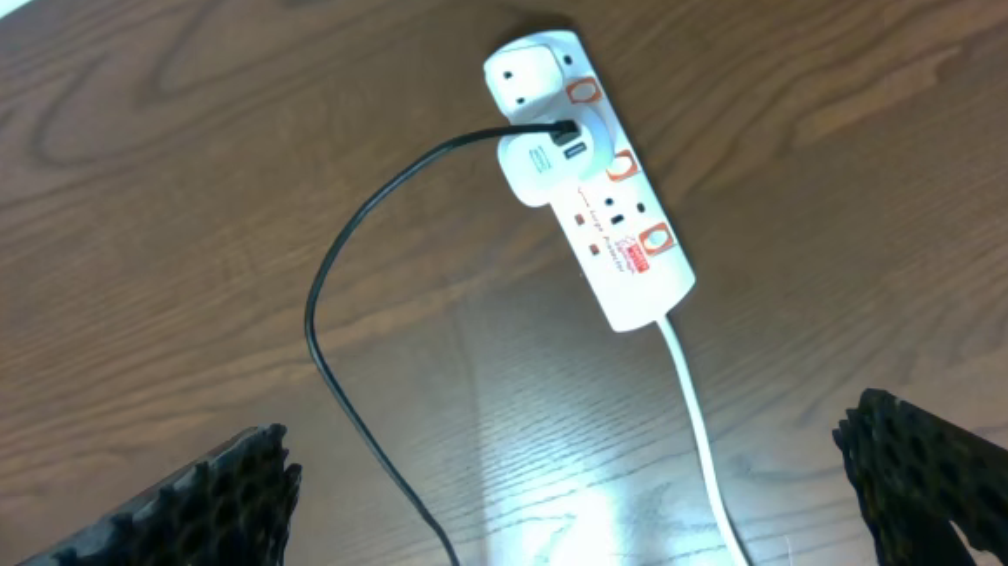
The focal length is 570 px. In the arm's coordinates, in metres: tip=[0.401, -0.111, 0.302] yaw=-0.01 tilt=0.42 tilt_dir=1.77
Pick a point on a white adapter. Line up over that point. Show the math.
White adapter: pixel (578, 173)
Going straight down, the gripper lands at: (587, 292)
Offset right in the picture ≈ -0.005 m
Offset up in the picture ≈ 0.077 m
Picture right, in the arm's axes = (cos(yaw), sin(yaw)) = (cos(-0.01), sin(-0.01)) = (1.000, -0.010)
Picture up, in the arm's axes = (-sin(yaw), cos(yaw)) = (0.010, 1.000)
Move = offset right * picture right + offset up * picture up = -0.005 * (1.000, -0.010) + 0.077 * (0.010, 1.000) = (-0.004, 0.077) m
Target = tip + move = (0.401, -0.111) + (-0.004, 0.077) = (0.397, -0.034) m
Distance to move = sqrt((-0.004)^2 + 0.077^2) = 0.077 m
Lined up already (within 0.02 m)? 0.077 >= 0.02, so no
